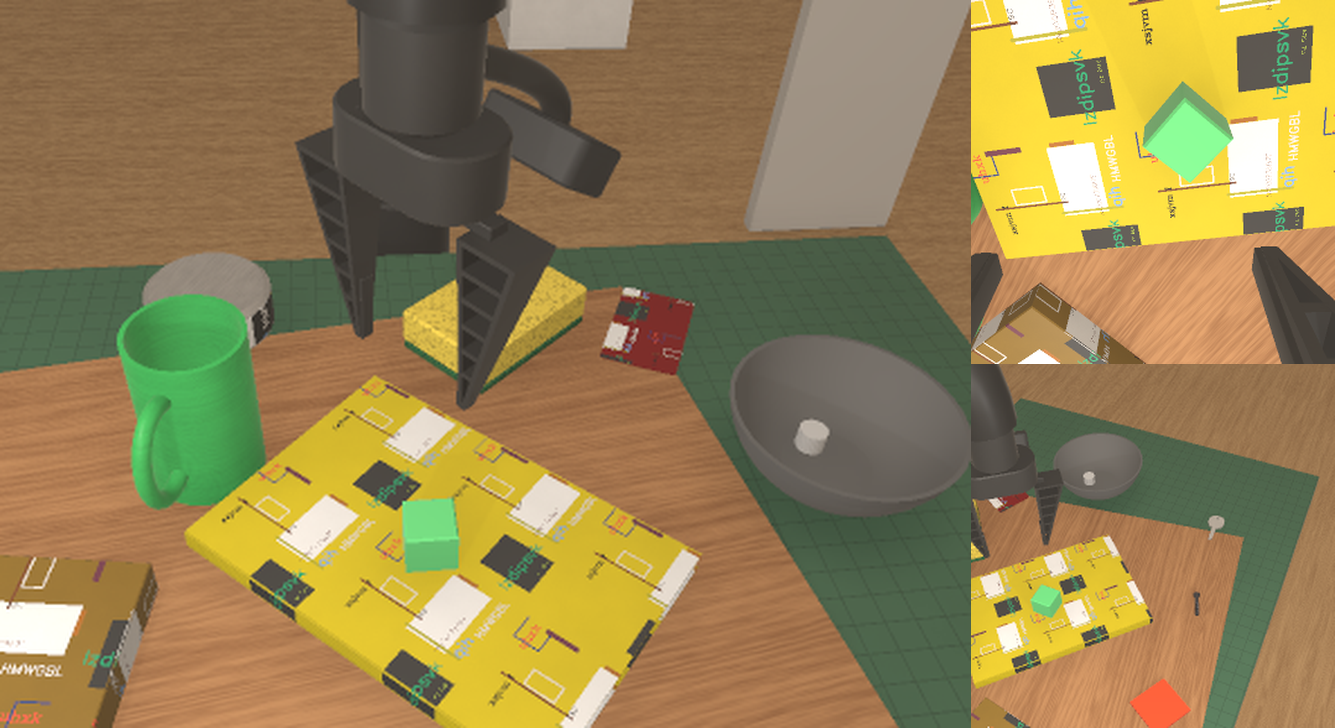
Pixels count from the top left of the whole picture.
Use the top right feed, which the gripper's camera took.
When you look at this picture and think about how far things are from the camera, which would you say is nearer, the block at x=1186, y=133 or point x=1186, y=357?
the block at x=1186, y=133
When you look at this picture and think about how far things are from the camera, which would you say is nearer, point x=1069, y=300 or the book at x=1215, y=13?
the book at x=1215, y=13
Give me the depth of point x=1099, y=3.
~19.0 centimetres
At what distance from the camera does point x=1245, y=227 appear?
~24.0 centimetres
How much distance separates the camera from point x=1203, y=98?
~20.8 centimetres
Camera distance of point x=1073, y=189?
~23.2 centimetres
